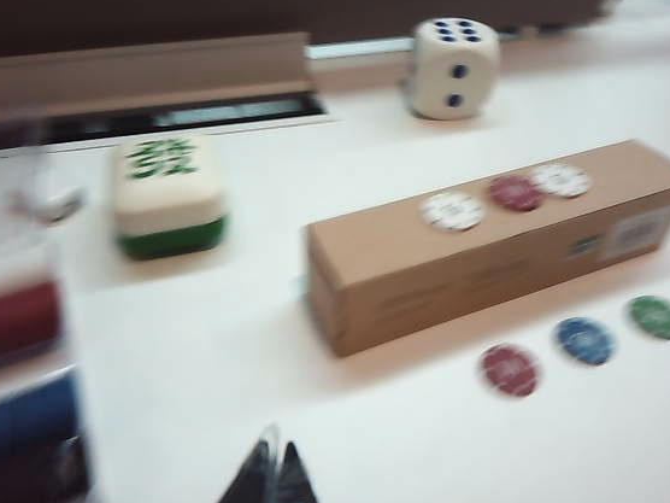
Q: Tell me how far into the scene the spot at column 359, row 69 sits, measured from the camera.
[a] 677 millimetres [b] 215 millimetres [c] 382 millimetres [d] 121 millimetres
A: a
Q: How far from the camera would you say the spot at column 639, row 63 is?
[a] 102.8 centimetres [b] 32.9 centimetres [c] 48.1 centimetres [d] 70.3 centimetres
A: d
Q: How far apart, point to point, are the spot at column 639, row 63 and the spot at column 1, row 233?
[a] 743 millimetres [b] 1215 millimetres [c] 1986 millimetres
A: a
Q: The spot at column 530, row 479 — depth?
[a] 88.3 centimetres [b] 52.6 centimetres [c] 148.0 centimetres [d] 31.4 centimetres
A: d
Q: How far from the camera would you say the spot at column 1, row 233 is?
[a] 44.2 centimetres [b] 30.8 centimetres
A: a
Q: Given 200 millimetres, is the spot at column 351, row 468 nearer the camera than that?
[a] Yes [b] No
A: b
